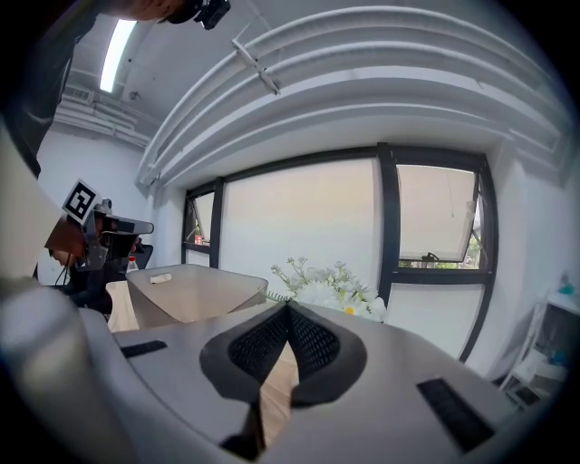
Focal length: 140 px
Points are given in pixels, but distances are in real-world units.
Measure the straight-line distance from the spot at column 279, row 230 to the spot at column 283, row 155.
~0.633 m
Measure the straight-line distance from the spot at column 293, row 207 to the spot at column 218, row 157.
~0.846 m
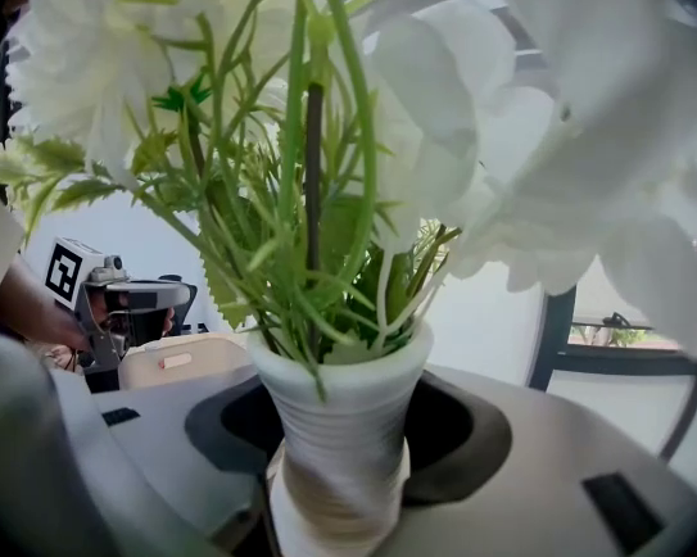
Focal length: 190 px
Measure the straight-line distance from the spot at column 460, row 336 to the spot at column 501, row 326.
~0.175 m
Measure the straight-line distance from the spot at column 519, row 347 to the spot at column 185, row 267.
~3.428 m
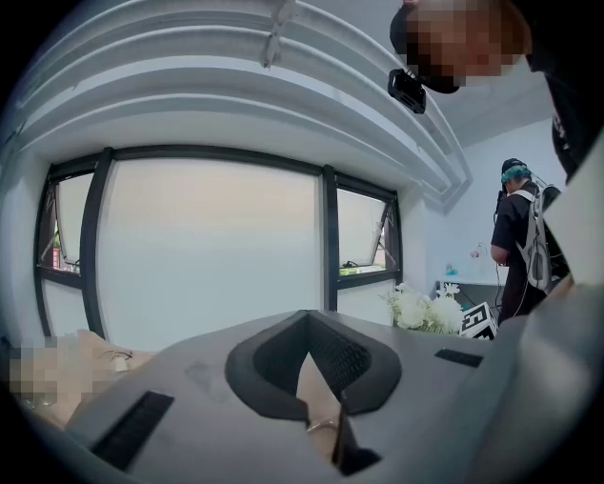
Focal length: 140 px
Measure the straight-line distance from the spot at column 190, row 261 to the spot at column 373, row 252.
~1.614 m
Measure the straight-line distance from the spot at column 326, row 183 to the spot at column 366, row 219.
~0.632 m
